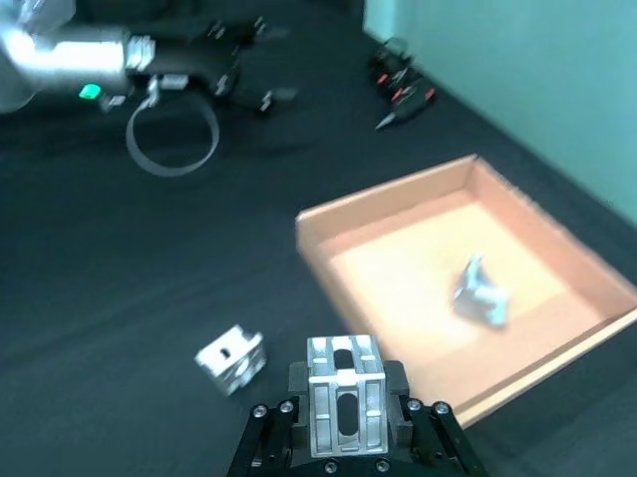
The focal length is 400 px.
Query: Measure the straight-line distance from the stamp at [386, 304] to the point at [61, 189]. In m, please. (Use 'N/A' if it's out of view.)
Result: N/A
Query: Can you tell how much farther the camera is from the point at [503, 44] than from the point at [483, 301] in m?
Result: 0.449
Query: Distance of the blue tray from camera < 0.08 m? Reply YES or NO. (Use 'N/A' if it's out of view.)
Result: N/A
Query: Less than 0.08 m between the lens and the held iron? Reply YES or NO. (Use 'N/A' if it's out of view.)
Result: NO
Query: The point at [592, 443] or the point at [387, 178]: which one is farther away from the camera?
Result: point at [387, 178]
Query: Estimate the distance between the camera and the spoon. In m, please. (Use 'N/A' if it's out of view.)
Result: N/A
